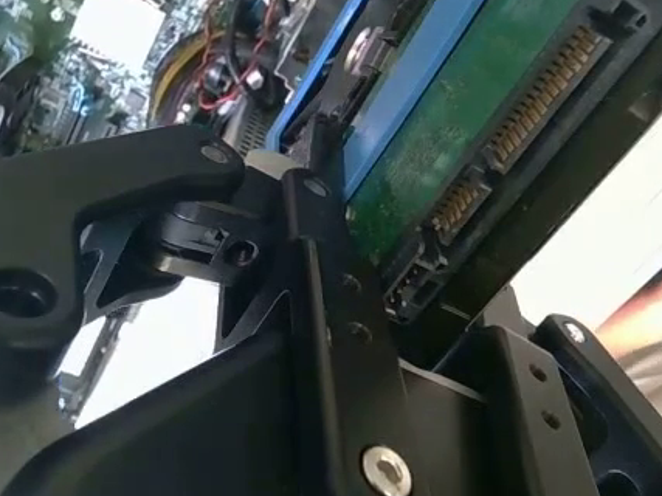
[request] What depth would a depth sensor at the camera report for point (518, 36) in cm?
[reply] Approximately 9.8 cm.
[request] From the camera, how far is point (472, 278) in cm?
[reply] Approximately 10.8 cm.
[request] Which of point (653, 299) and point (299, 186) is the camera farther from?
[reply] Point (653, 299).
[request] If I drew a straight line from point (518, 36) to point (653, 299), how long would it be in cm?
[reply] Approximately 52.9 cm.
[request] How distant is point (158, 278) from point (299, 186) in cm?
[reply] Approximately 3.1 cm.
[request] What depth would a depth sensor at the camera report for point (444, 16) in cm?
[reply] Approximately 12.0 cm.
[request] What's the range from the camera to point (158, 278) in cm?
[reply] Approximately 10.7 cm.
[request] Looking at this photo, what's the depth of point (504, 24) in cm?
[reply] Approximately 10.3 cm.
